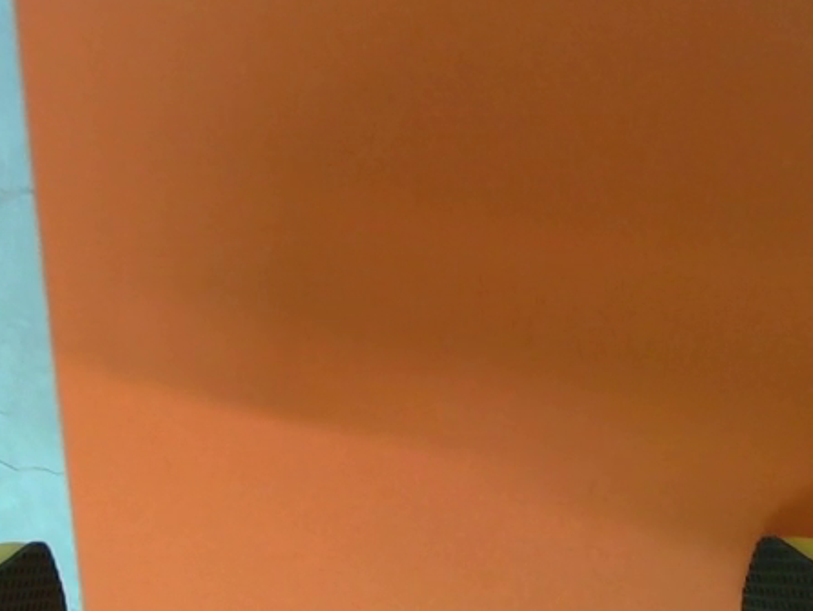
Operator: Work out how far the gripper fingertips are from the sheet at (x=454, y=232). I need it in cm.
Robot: I'd put it at 4.5 centimeters.
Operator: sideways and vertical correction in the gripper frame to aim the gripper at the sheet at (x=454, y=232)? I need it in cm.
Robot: Go 0.7 centimeters to the right and 4.0 centimeters up.
